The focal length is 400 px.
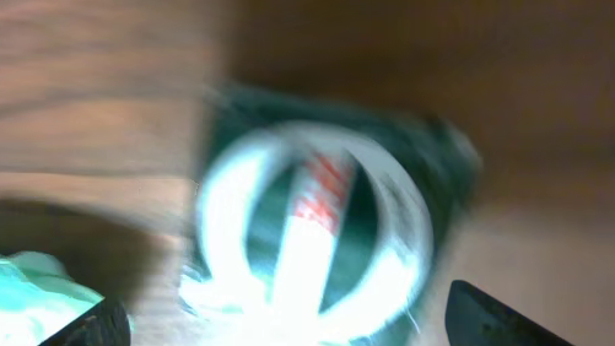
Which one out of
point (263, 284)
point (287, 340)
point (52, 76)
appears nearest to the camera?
point (263, 284)

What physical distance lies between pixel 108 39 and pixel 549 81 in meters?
0.121

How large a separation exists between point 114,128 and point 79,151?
0.052 feet

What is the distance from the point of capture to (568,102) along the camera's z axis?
108mm

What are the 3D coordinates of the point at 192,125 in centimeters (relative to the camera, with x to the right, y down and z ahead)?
(-3.5, -1.4, 11.8)

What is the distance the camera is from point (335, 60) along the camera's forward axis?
0.110 metres

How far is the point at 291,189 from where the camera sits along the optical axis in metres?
0.092

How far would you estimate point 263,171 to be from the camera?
9.3cm

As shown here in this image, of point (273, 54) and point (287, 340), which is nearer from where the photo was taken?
point (273, 54)

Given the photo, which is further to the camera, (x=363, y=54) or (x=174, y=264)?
(x=174, y=264)

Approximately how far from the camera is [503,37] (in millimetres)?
105

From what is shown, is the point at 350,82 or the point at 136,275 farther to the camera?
the point at 136,275

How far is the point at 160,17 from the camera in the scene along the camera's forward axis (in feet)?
0.360

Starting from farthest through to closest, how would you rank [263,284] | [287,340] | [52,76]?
[287,340], [52,76], [263,284]

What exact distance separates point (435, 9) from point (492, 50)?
0.018 meters

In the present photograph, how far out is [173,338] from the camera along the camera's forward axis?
142mm

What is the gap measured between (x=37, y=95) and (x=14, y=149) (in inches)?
0.87

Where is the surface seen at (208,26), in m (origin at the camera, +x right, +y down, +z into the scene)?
(-0.028, -0.041, 0.109)

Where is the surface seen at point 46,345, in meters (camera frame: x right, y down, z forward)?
(-0.045, 0.030, 0.064)

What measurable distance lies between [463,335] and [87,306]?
4.15 inches

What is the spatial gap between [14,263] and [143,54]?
0.077 metres

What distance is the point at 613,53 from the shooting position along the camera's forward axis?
10.4 centimetres

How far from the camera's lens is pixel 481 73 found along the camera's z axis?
107mm
